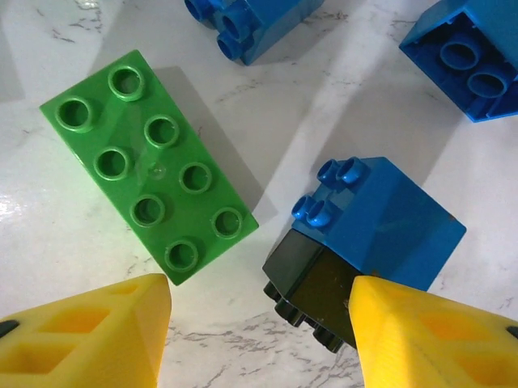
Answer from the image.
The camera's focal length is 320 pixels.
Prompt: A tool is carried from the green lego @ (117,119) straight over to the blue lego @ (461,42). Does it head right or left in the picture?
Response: right

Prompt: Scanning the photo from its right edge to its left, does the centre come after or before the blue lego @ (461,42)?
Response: after

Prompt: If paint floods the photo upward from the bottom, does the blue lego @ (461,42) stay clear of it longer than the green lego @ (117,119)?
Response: yes

